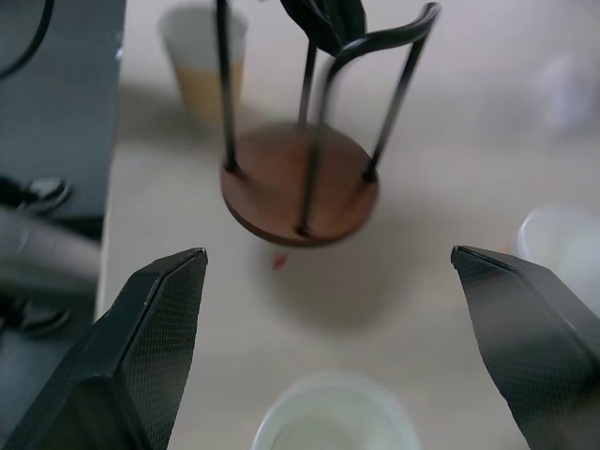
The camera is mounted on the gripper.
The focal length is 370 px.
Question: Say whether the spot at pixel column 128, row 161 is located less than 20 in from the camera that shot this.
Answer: yep

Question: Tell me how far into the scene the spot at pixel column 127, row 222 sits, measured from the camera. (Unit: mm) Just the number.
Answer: 283

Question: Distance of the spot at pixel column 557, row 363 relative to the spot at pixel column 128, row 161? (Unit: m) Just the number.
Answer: 0.320

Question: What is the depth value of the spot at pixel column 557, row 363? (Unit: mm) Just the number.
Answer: 63

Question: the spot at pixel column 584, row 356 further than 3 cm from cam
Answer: yep

